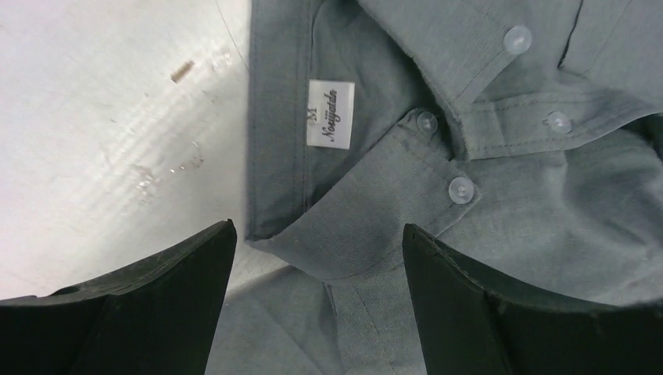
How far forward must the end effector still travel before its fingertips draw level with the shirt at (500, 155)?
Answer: I'd say 1.4 inches.
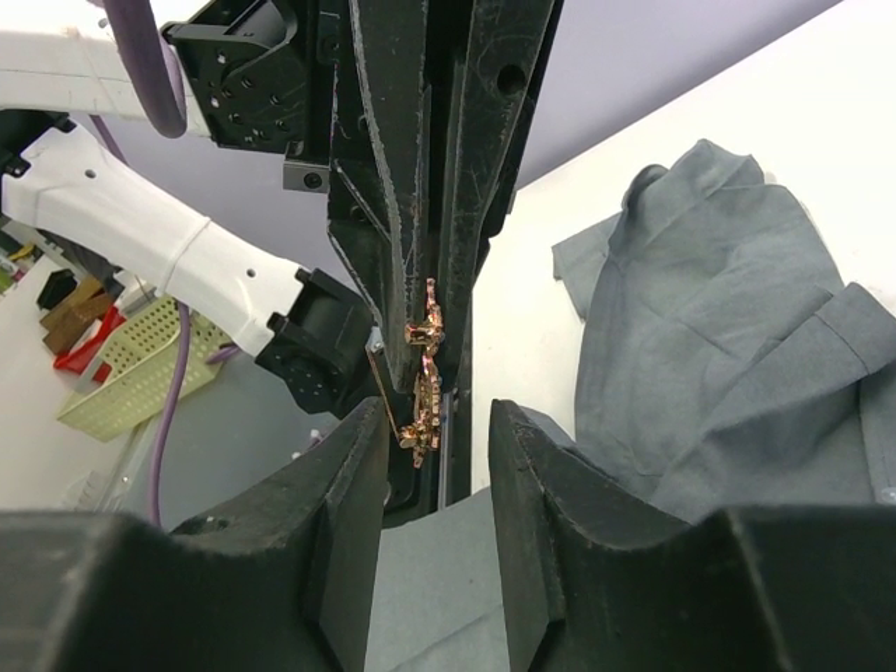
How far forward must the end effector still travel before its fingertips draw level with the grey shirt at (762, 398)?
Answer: I'd say 3.3 inches.
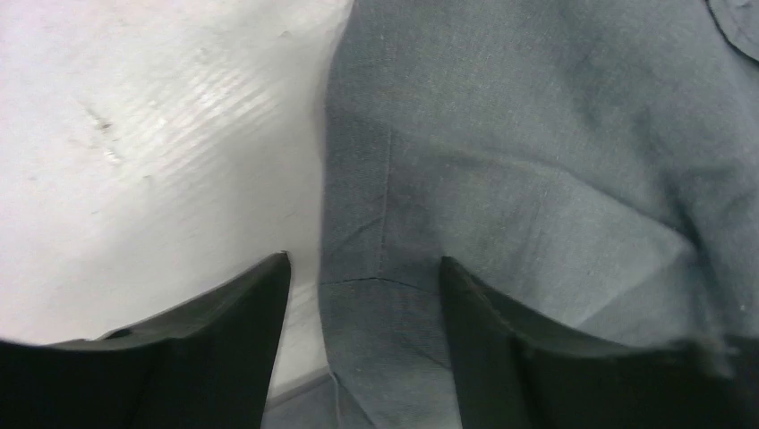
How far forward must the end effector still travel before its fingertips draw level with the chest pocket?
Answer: I'd say 2.9 inches.
